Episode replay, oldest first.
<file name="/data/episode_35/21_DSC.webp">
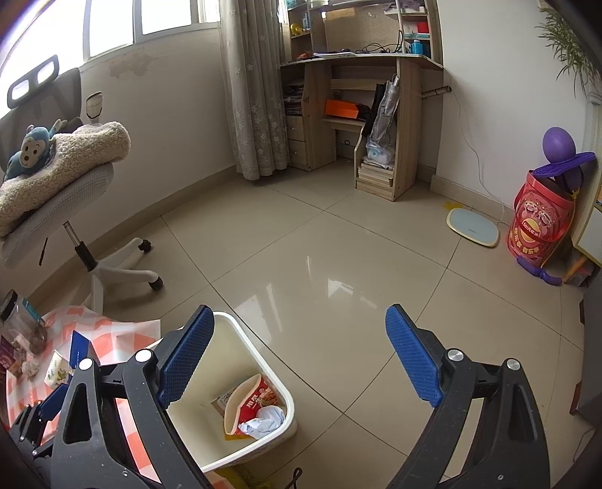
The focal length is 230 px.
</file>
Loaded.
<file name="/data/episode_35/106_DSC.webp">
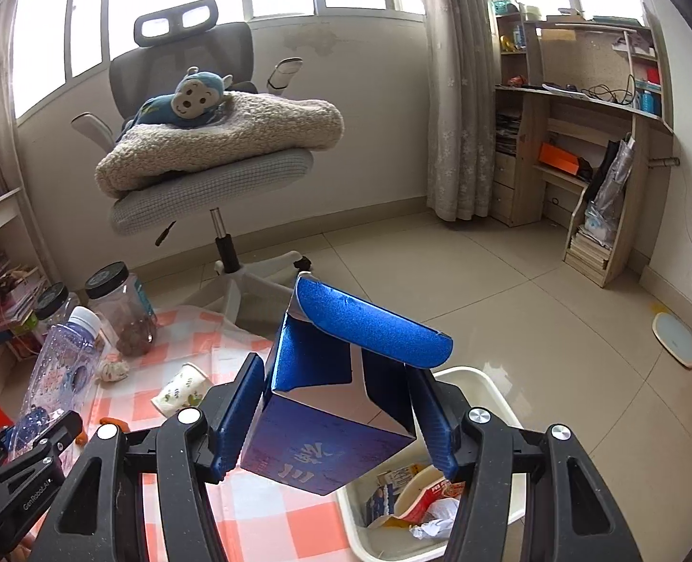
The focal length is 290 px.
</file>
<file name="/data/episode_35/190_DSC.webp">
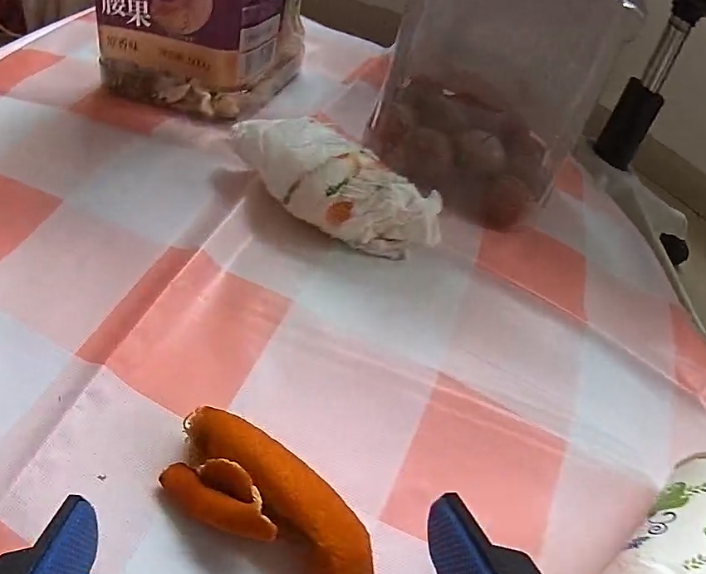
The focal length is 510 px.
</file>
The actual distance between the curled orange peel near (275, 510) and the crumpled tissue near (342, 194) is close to 11.3 centimeters.
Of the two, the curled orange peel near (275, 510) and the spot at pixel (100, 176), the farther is the spot at pixel (100, 176).
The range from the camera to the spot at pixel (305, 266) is 19.1 centimeters.
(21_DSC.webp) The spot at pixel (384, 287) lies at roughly 69.1 centimeters from the camera.
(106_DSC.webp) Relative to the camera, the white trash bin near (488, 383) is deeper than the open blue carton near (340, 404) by 24.8 centimeters.
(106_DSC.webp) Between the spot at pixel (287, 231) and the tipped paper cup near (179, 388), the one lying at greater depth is the spot at pixel (287, 231).
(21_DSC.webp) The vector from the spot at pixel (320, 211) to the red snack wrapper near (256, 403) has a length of 83.8 centimeters.
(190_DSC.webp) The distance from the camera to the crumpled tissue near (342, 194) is 18.6 centimeters.
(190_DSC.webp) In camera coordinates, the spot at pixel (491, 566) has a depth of 8.1 centimeters.
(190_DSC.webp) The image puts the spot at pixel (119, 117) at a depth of 23.5 centimeters.
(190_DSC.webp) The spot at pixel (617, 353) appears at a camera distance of 20.5 centimeters.
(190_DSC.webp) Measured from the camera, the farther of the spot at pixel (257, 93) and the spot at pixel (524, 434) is the spot at pixel (257, 93).
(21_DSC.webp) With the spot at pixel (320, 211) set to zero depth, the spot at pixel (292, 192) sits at 17.5 centimeters.
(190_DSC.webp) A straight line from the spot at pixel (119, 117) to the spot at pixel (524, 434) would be 23.5 centimeters long.
